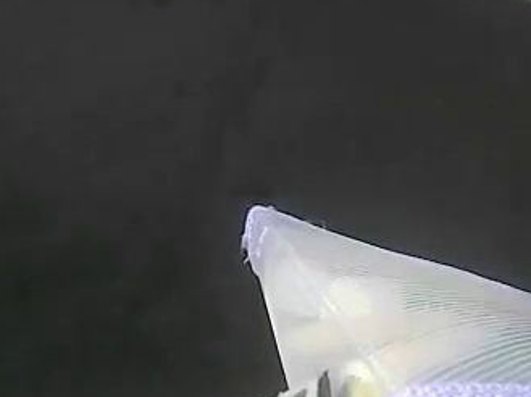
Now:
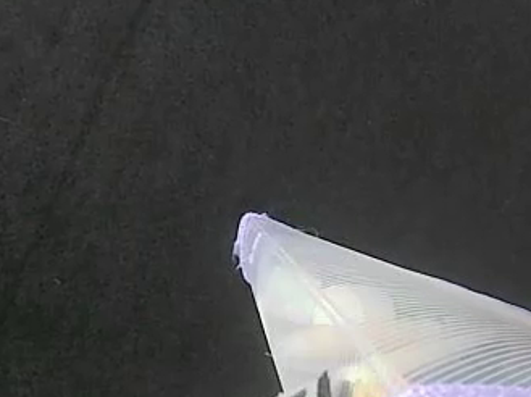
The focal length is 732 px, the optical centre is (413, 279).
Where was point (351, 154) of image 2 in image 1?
[441, 218]
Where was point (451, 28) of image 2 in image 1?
out of view
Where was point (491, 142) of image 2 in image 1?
out of view
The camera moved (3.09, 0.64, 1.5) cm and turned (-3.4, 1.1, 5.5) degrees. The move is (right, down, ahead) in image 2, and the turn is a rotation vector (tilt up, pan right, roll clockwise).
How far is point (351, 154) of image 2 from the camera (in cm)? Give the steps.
Same point in image 1: (441, 218)
Lens distortion: small
Without the rotation = (441, 218) rotated by (3.4, -1.1, -5.5) degrees = (419, 172)
Parallax in x = 419 - 351 = 68 px
Pixels from centre = 419 - 413 = 6 px
Depth = (focal length * move right - pixels from centre * move ahead) / parallax = (732 * 3.09 - 6 * 1.5) / 68 = (2261.88 - 9) / 68 = 2252.88 / 68 = 33.1 cm
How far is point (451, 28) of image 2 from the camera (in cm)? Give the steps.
Same point in image 1: out of view, so can't triangulate
Estimated depth: about 35.9 cm
